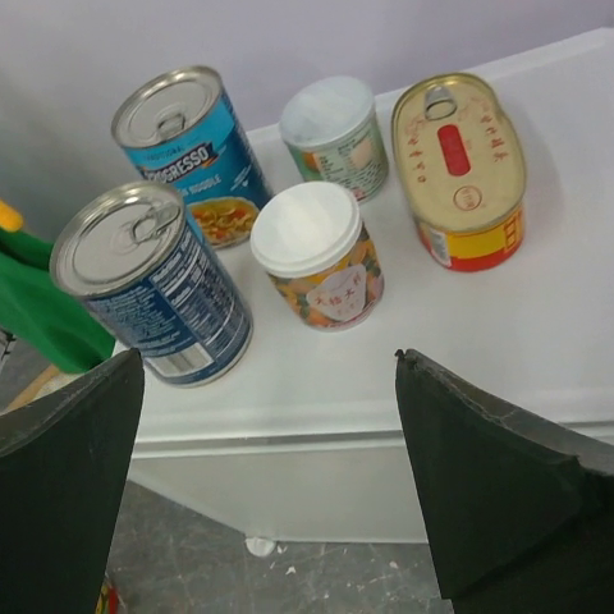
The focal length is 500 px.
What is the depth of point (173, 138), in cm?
31.9
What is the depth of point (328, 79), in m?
0.355
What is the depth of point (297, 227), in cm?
28.4
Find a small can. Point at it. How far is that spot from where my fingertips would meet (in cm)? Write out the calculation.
Where the fingertips would meet: at (267, 365), depth ~ 14.9 cm
Small can: at (129, 256), depth ~ 26.6 cm
Ahead = object depth - fingertip depth = 26.6 - 14.9 = 11.7 cm
Right of the fingertips ~ -7.5 cm
Down from the fingertips ~ -4.5 cm
Distance = sqrt(ahead**2 + right**2 + down**2) = sqrt(11.7**2 + (-7.5)**2 + (-4.5)**2) = 14.6 cm
